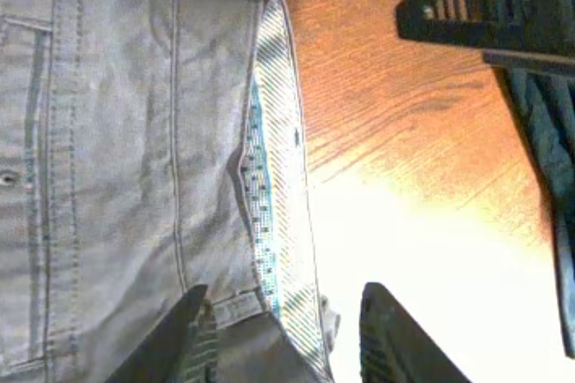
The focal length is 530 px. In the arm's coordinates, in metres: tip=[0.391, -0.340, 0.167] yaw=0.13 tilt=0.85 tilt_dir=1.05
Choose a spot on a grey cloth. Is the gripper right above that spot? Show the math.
Grey cloth: pixel (15, 34)
Where the gripper would land: (82, 259)
Offset right in the image ≈ -0.035 m
Offset up in the image ≈ 0.089 m
Image right, in the arm's axes = (cos(yaw), sin(yaw)) = (cos(0.13), sin(0.13)) = (0.992, 0.130)
Image up, in the arm's axes = (-sin(yaw), cos(yaw)) = (-0.130, 0.992)
Move = offset right × image right + offset up × image up = -0.035 × (0.992, 0.130) + 0.089 × (-0.130, 0.992) = (-0.046, 0.084) m
New position = tip + move = (0.391, -0.340) + (-0.046, 0.084) = (0.345, -0.256) m
Distance to move = √((-0.046)² + 0.084²) = 0.096 m
Lined up (within 0.02 m)? 0.096 ≥ 0.02, so no
